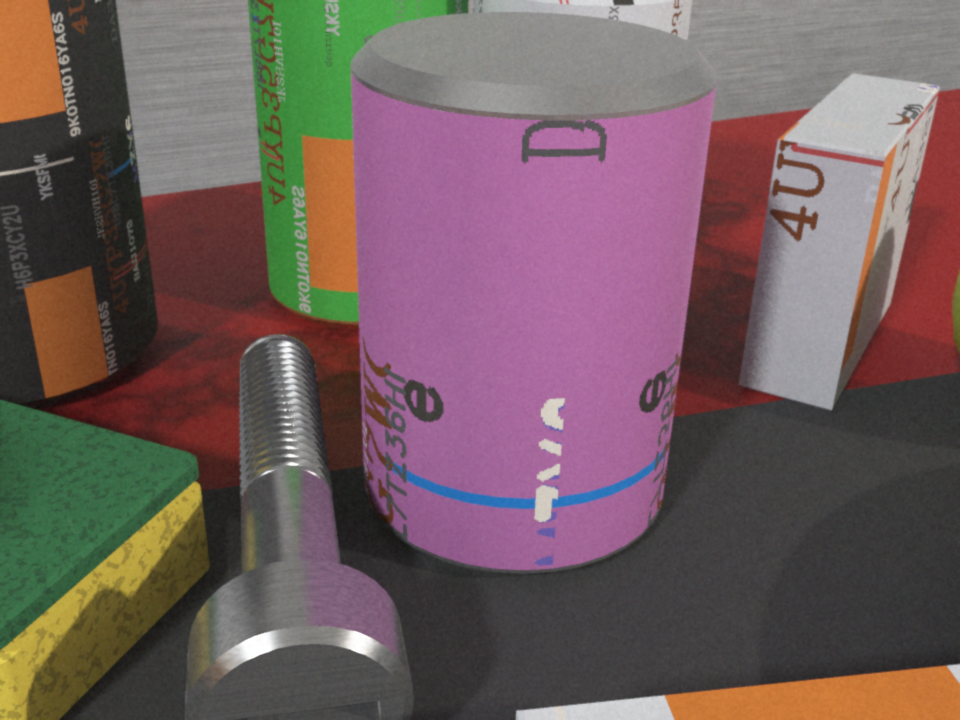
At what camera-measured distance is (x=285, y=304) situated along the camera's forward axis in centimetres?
35.0

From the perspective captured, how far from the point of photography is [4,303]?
27.8cm

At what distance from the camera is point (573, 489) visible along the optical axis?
0.23 metres

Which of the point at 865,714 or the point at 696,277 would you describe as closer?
the point at 865,714

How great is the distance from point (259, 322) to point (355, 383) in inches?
2.04

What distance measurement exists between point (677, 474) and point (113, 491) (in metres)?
0.14

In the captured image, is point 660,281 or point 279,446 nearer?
point 660,281

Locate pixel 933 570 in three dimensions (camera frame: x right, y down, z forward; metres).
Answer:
(0.104, 0.048, 0.248)

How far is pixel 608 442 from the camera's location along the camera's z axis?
0.741 feet

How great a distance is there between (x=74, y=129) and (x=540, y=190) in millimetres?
141

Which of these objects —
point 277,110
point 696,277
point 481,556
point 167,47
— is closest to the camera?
point 481,556

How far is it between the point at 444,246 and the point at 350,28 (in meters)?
0.12

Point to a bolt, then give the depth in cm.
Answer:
(292, 609), 17.5 cm

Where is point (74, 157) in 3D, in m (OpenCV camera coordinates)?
(-0.103, -0.052, 0.275)

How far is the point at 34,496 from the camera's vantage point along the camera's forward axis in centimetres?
21.2

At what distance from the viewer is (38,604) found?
0.19m

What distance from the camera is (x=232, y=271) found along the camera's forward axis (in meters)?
0.39

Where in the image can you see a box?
[834,236]

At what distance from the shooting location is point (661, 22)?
11.81 inches
